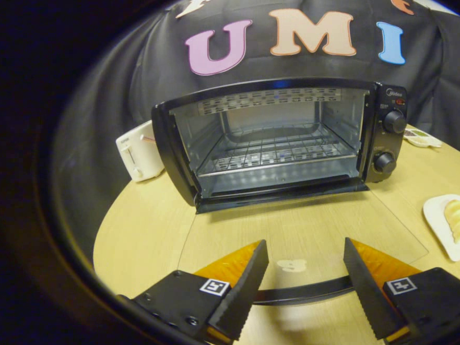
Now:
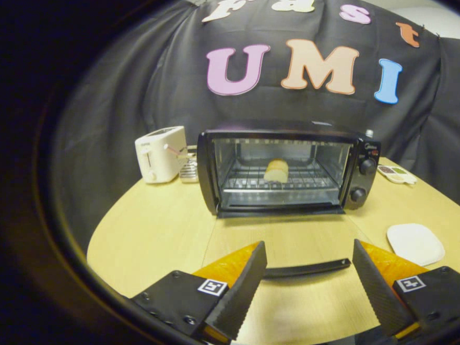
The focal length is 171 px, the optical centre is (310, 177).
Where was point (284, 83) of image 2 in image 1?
[274, 50]
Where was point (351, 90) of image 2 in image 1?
[351, 52]
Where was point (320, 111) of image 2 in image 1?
[320, 76]
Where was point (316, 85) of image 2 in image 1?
[311, 49]
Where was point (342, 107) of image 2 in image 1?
[345, 69]
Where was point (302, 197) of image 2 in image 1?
[308, 172]
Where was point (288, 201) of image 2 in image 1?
[292, 178]
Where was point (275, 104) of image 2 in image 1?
[269, 73]
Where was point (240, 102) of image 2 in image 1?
[229, 79]
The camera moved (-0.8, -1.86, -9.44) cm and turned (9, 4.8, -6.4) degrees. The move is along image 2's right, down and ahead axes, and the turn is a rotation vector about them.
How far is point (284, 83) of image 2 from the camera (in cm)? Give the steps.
Same point in image 1: (274, 50)
Lens distortion: too large to triangulate
Depth: about 61.8 cm
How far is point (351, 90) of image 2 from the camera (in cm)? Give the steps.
Same point in image 1: (351, 52)
Lens distortion: too large to triangulate
Depth: about 69.0 cm
